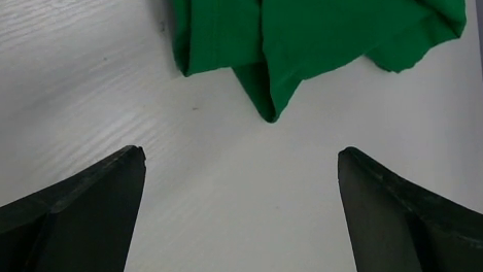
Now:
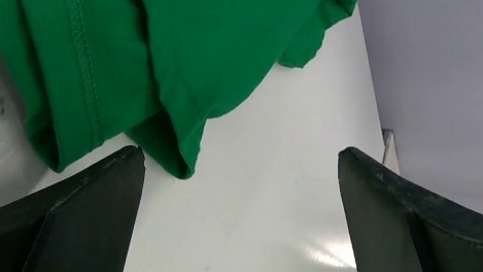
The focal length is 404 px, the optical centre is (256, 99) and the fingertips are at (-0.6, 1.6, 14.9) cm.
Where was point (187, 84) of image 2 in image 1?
[284, 43]
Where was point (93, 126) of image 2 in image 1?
[213, 53]
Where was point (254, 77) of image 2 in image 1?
[343, 56]
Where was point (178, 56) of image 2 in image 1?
[280, 19]
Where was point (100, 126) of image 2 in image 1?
[217, 54]
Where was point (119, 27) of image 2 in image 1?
out of view
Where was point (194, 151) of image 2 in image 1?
[282, 102]
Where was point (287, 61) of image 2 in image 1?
[383, 62]
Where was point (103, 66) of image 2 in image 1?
[227, 13]
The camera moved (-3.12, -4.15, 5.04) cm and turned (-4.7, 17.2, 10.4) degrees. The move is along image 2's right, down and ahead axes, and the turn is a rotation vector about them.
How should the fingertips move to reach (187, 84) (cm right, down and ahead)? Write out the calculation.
Same point in image 1: (284, 43)
Lens distortion: small
With the camera's turn undone = (284, 43) rotated by (4.7, -17.2, -10.4) degrees = (147, 14)
Shift in y = 14 − 84 = -70 px
Pixels from centre = 14 − 99 = -85 px
Depth = (focal length × move down − pixels from centre × move ahead) / shift = (404 × (-4.15) − (-85) × 5.04) / (-70) = (-1676.6 − (-428.4)) / (-70) = -1248.2 / (-70) = 17.8 cm
Right of the camera = (x − centre x) × depth / focal length = (187 − 256) × 17.8 / 404 = -3.0 cm
Down from the camera = (y − centre y) × depth / focal length = (84 − 99) × 17.8 / 404 = -0.7 cm
Offset = (right, down, depth) − fingertips = (-3.0, -0.7, 17.8) − (-0.6, 1.6, 14.9) = (-2.4, -2.3, 2.9) cm
Between the fingers? no
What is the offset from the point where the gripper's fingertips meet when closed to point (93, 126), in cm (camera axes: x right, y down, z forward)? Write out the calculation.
Same point in image 1: (213, 53)
Lens distortion: small
With the camera's turn undone = (213, 53) rotated by (4.7, -17.2, -10.4) degrees = (69, 35)
Shift in y = 35 − 126 = -91 px
Pixels from centre = 35 − 99 = -64 px
Depth = (focal length × move down − pixels from centre × move ahead) / shift = (404 × (-4.15) − (-64) × 5.04) / (-91) = (-1676.6 − (-322.56)) / (-91) = -1354.04 / (-91) = 14.9 cm
Right of the camera = (x − centre x) × depth / focal length = (93 − 256) × 14.9 / 404 = -6.0 cm
Down from the camera = (y − centre y) × depth / focal length = (126 − 99) × 14.9 / 404 = 1.0 cm
Offset = (right, down, depth) − fingertips = (-6.0, 1.0, 14.9) − (-0.6, 1.6, 14.9) = (-5.4, -0.6, 0.0) cm
Between the fingers? no
